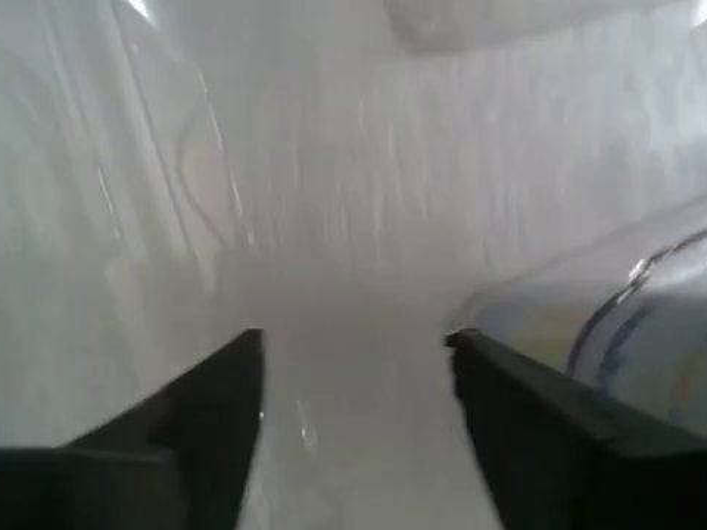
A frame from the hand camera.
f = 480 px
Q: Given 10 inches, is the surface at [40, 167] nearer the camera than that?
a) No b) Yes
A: b)
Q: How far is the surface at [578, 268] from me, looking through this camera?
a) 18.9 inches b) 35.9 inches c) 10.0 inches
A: c)
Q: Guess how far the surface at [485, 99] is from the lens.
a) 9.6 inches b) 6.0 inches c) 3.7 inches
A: a)
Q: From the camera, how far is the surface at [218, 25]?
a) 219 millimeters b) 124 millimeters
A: a)
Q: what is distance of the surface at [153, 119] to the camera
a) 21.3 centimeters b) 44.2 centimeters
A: a)
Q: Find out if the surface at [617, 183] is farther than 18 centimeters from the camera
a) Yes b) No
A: a)
